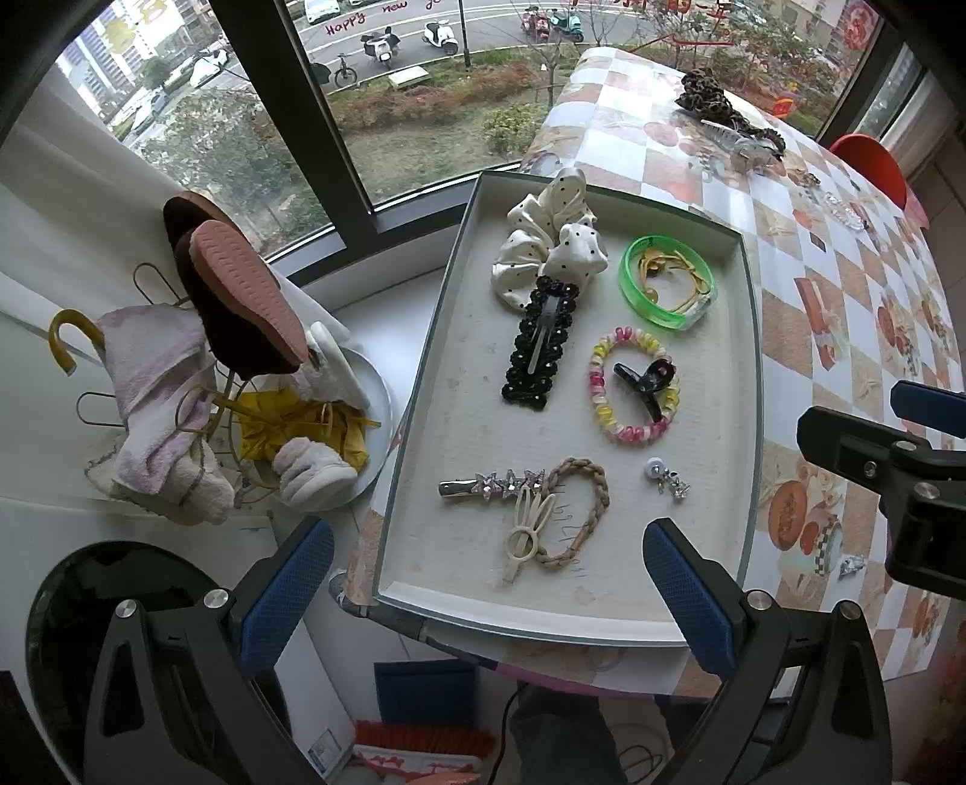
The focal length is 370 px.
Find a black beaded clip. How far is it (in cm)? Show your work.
Position in the image: (551, 304)
Opposite edges: (521, 403), (558, 280)
Span in pixels = √((558 − 521)² + (403 − 280)²) = 128 px
Real span ≈ 8.0 cm
Distance from the camera = focal length × real span ÷ span in pixels = 370 × 8.0 ÷ 128 = 23.1 cm
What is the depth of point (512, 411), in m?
0.227
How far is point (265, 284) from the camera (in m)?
0.352
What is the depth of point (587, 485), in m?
0.215
